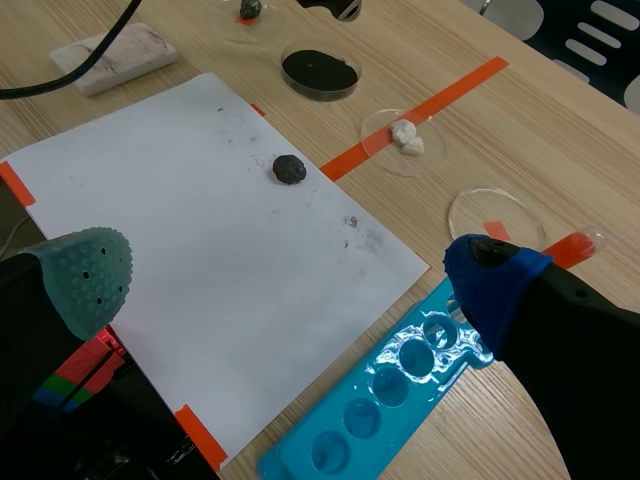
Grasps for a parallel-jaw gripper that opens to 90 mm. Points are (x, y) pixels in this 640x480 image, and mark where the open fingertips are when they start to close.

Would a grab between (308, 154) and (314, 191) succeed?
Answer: No

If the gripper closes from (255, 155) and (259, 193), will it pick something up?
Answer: No

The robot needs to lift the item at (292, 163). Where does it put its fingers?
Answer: [[278, 193], [294, 152]]

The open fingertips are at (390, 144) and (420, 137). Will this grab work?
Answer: Yes

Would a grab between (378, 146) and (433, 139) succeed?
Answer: Yes

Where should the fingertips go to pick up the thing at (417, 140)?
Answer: [[377, 137], [429, 135]]

